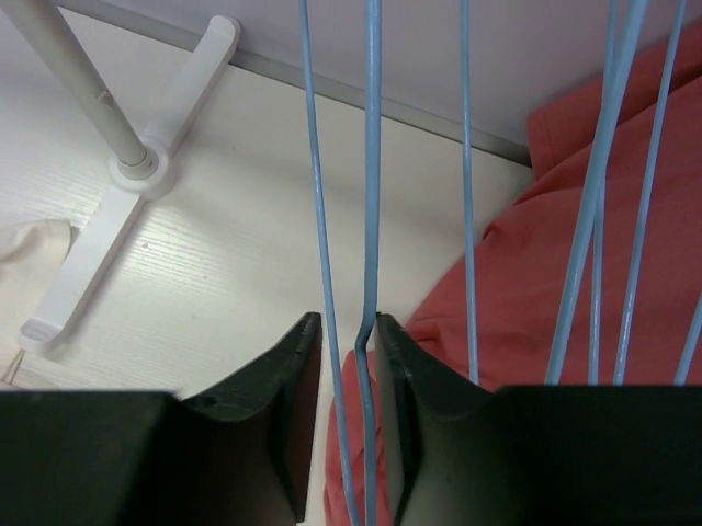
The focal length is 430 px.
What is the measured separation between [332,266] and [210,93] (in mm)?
228

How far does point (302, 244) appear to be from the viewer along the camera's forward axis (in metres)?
0.44

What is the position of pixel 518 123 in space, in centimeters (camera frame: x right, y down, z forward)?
(18.8, -15.1, 47.1)

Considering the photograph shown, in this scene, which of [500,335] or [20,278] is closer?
[500,335]

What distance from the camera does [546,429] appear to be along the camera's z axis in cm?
3.1

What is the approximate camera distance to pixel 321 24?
0.42 m

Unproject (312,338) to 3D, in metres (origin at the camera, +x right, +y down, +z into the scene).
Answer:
(-0.010, 0.022, 0.122)

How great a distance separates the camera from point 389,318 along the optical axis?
0.14 meters

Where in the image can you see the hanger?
(372, 164)

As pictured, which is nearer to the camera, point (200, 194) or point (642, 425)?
point (642, 425)

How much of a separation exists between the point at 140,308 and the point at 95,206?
0.11 metres

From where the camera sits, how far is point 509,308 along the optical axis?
370 mm

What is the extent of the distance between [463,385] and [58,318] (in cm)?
39.8

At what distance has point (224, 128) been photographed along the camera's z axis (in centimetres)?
45.3

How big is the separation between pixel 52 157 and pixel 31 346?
18.8 centimetres

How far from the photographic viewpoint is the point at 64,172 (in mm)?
420

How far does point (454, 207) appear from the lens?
469 millimetres

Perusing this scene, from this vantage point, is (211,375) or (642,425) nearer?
(642,425)
